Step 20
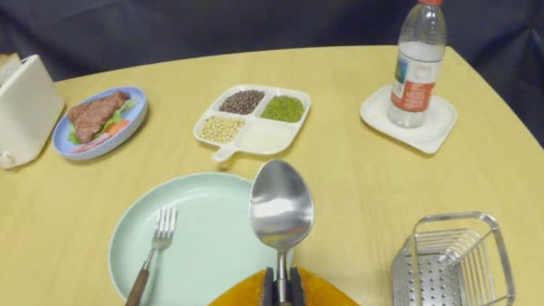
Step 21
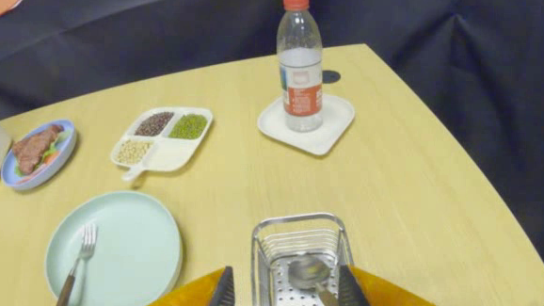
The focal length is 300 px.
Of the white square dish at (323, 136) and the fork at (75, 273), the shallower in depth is the fork.
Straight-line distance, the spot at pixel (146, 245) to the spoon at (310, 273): 203 mm.
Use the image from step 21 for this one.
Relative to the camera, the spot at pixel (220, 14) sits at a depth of 745 mm.
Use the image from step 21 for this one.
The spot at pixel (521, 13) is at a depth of 475 mm.
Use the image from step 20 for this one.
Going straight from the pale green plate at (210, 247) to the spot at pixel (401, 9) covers 820 mm.
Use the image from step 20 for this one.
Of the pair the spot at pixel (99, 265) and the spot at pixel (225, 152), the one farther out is the spot at pixel (225, 152).
